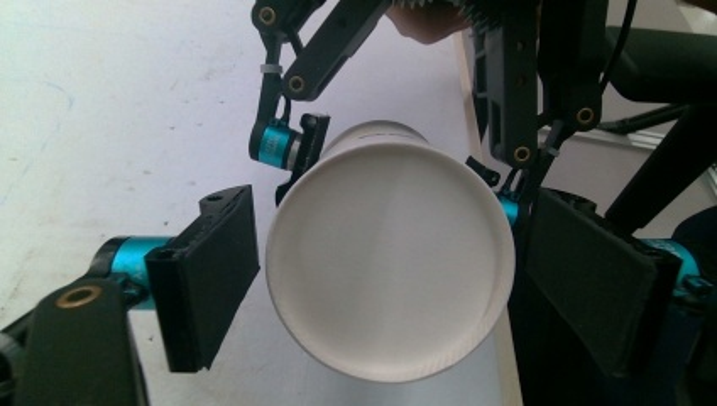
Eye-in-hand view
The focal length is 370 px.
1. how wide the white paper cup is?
5.5 centimetres
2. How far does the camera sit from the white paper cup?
8.3 centimetres
